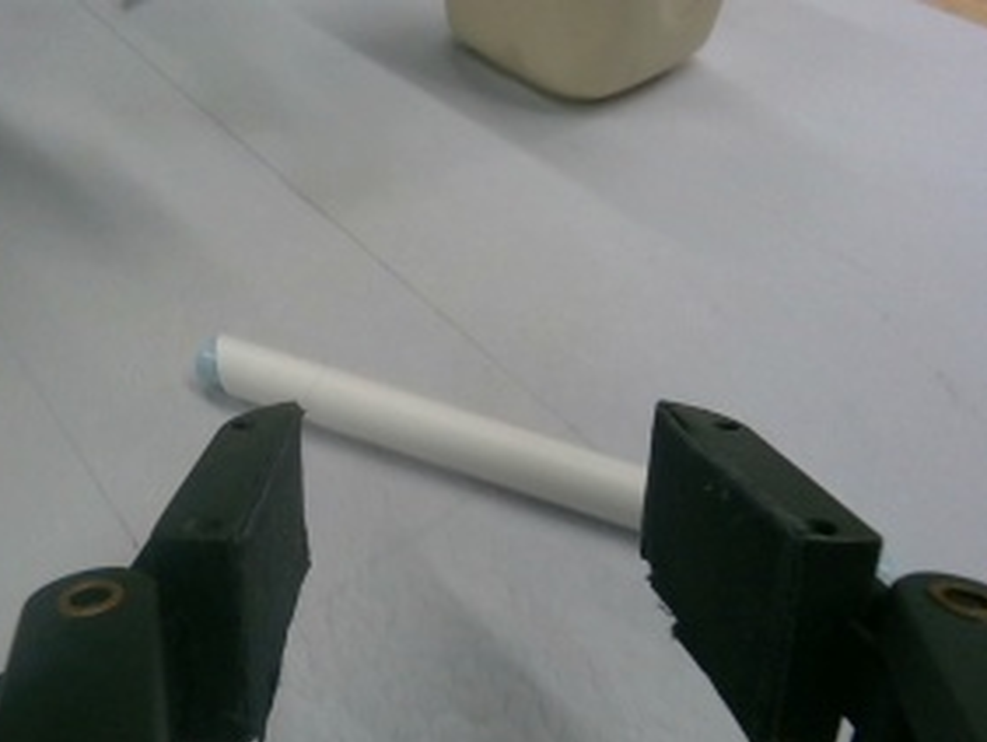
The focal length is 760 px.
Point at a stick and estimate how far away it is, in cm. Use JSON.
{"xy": [421, 428], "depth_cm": 16.2}
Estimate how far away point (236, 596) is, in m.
0.070
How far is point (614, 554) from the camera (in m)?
0.155
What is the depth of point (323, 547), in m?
0.154
